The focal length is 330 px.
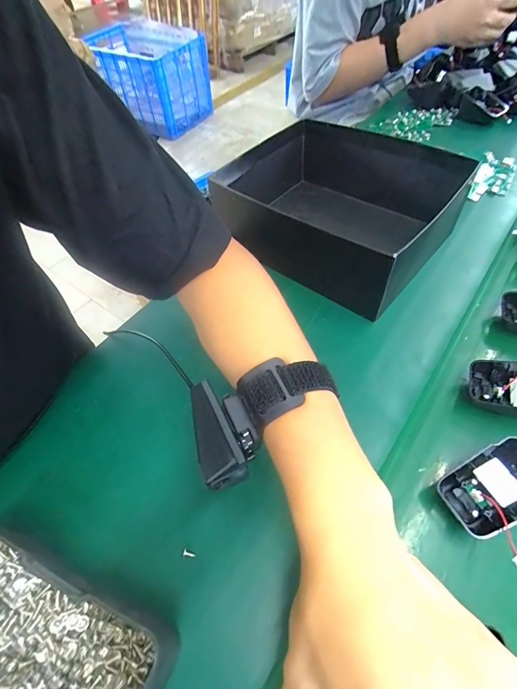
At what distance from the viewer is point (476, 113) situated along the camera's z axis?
0.55 metres

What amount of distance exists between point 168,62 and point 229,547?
2.56m

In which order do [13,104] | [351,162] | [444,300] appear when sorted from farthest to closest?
1. [351,162]
2. [444,300]
3. [13,104]

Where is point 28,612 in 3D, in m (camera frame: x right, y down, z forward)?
(-0.133, 0.155, 0.192)

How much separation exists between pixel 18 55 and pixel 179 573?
0.32 meters

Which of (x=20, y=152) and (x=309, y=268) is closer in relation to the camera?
(x=20, y=152)

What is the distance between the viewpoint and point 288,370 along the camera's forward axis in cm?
20.7

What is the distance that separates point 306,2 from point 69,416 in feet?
2.72

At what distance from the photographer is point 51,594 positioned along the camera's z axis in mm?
196

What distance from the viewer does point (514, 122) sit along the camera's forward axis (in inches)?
21.49

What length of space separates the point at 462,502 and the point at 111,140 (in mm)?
342

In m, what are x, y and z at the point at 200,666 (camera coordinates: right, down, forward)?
(-0.037, 0.205, 0.211)

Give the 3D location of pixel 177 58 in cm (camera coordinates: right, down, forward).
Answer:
(-46.0, -163.4, 190.1)

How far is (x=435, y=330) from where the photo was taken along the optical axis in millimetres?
331

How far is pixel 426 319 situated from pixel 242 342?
0.22 metres

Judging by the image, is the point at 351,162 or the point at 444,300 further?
the point at 351,162

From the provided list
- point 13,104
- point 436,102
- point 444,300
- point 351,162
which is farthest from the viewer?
point 436,102

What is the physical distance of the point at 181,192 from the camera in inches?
9.25

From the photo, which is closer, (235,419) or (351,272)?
(235,419)

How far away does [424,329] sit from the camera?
0.33 meters

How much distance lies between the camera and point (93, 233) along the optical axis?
8.36 inches

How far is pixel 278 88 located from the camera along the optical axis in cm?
226.0
